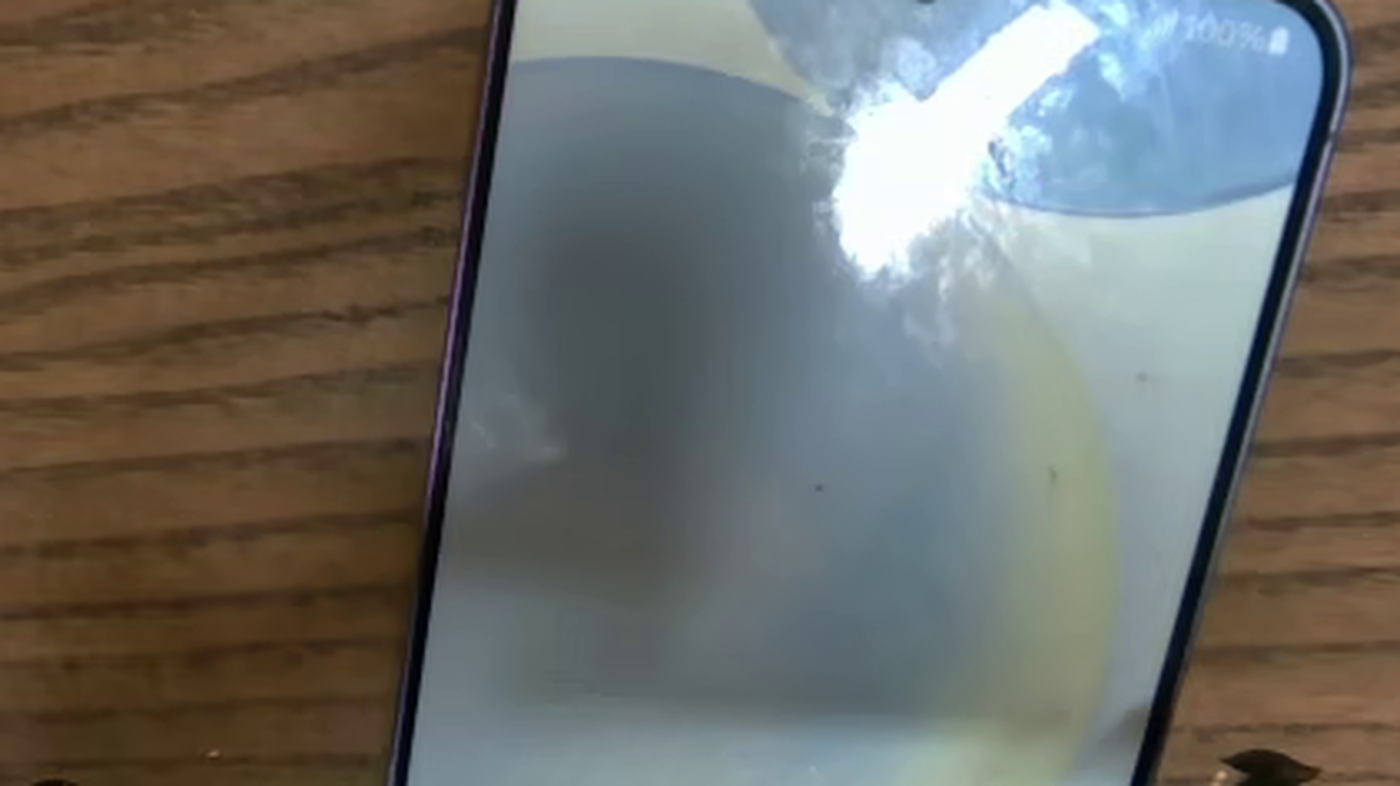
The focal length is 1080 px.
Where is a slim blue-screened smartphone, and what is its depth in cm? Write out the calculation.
Location: (850, 462)
Opposite edges: (434, 452), (1213, 562)
Span in the image = √((1213 − 434)² + (562 − 452)²) = 787 px
Physical span ≈ 7.6 cm
Distance from the camera = focal length × physical span ÷ span in the image = 1080 × 7.6 ÷ 787 = 10.4 cm
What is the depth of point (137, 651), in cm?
11.8
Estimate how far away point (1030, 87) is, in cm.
9.5
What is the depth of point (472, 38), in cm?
10.5
